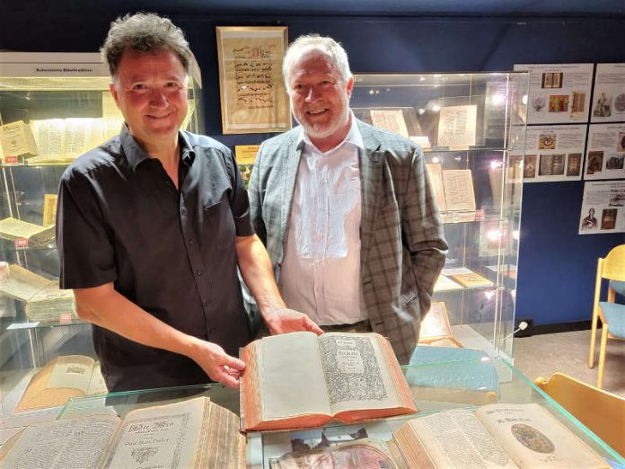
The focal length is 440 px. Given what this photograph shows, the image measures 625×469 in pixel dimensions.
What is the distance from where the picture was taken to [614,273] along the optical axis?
10.8 feet

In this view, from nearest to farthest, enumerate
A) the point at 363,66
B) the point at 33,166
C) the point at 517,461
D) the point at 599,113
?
the point at 517,461 < the point at 33,166 < the point at 363,66 < the point at 599,113

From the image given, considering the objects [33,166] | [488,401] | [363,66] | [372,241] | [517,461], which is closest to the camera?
[517,461]

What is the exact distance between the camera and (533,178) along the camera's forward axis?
12.1 feet

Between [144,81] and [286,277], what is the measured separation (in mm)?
924

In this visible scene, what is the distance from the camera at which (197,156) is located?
1.49 m

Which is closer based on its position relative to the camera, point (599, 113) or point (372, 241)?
point (372, 241)

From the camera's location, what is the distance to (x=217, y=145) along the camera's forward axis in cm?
159

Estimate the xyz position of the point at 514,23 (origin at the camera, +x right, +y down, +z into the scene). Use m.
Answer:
(1.50, -1.57, 3.28)

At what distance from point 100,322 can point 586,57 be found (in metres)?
3.98

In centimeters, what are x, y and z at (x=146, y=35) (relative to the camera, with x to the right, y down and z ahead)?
(-46, -56, 124)

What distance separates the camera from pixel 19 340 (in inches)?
95.9

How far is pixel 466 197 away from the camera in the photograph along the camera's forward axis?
2.71 meters

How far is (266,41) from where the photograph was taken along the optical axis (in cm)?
287

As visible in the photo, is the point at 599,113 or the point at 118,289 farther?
the point at 599,113

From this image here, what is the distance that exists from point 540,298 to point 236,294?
3332mm

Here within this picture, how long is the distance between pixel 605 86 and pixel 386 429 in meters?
3.88

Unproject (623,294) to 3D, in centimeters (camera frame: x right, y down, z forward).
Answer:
(247, 47, 349)

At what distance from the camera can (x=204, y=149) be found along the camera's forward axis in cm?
153

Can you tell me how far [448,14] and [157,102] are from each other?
8.42 feet

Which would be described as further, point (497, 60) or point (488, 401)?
point (497, 60)

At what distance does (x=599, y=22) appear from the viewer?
347cm

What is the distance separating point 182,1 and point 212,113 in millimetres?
681
